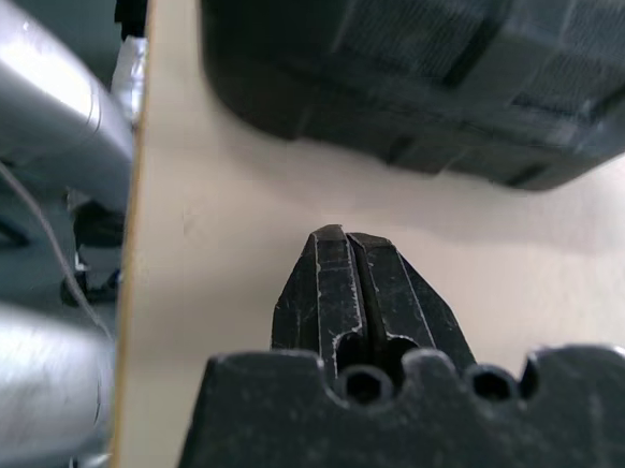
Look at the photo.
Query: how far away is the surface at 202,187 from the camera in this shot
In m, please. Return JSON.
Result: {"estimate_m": 0.109}
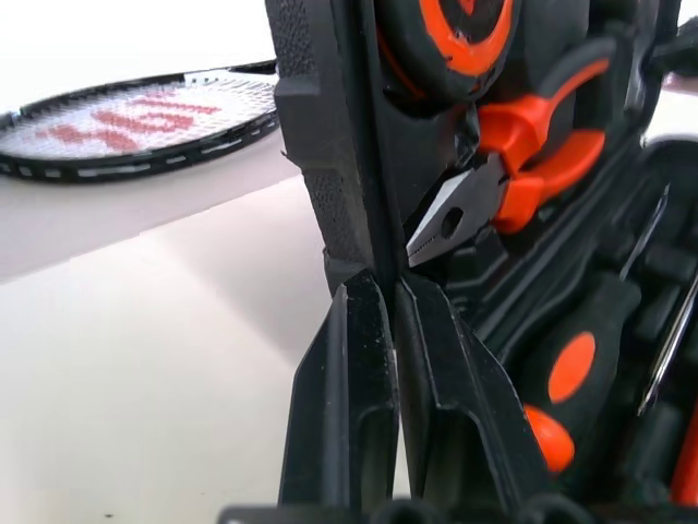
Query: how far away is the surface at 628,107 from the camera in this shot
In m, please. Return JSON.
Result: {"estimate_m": 0.196}
